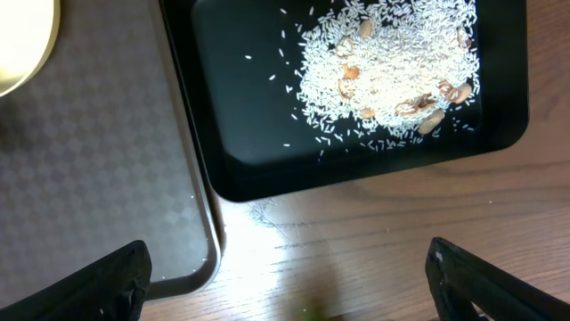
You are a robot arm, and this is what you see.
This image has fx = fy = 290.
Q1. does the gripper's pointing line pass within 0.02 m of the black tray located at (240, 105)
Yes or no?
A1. No

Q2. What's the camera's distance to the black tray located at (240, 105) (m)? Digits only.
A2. 0.268

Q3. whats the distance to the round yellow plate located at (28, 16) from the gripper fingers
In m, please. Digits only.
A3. 0.307

